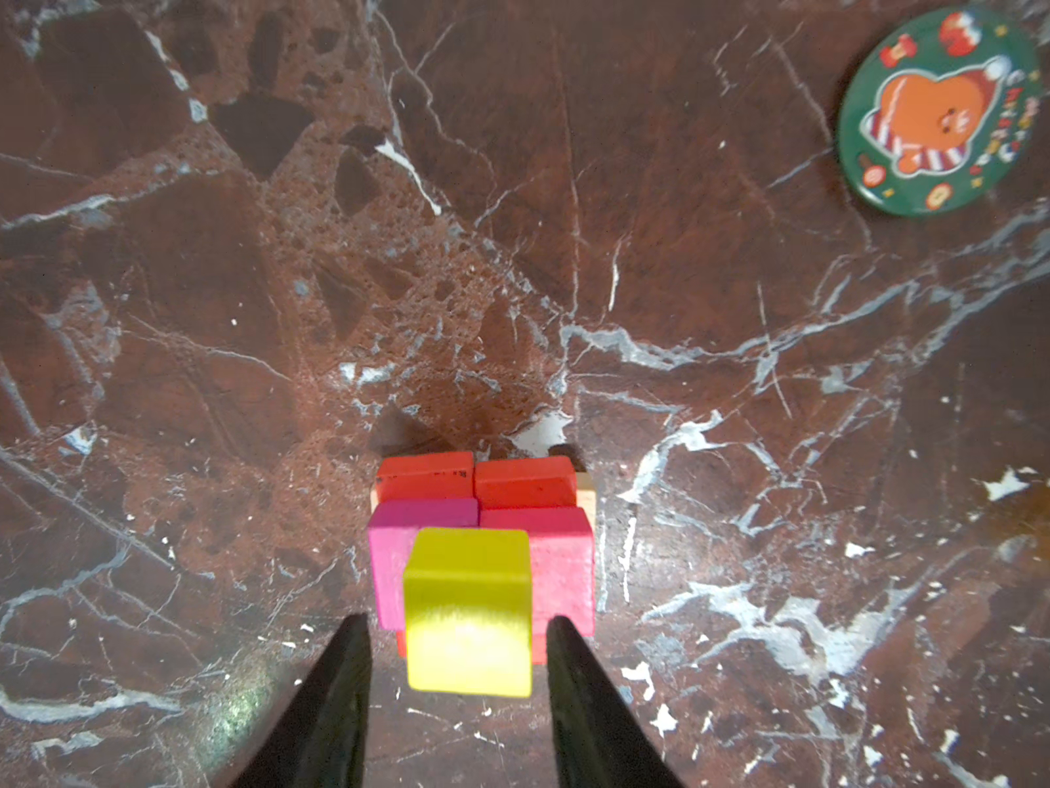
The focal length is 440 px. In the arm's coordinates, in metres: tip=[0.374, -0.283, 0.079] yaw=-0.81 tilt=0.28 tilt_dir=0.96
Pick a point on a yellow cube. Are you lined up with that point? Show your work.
Yellow cube: at (468, 607)
Spot straight below the gripper: (461, 628)
Gap right in the picture ≈ 0.001 m
Gap up in the picture ≈ 0.004 m
Picture right, in the arm's axes = (cos(yaw), sin(yaw)) = (cos(-0.81), sin(-0.81)) = (0.689, -0.724)
Picture up, in the arm's axes = (-sin(yaw), cos(yaw)) = (0.724, 0.689)
Move = gap right · picture right + gap up · picture up = 0.001 · (0.689, -0.724) + 0.004 · (0.724, 0.689) = (0.004, 0.002) m
Target = tip + move = (0.374, -0.283) + (0.004, 0.002) = (0.378, -0.281) m
Length of the move = √(0.004² + 0.002²) = 0.004 m
Lined up (within 0.02 m)? 0.004 < 0.02, so yes
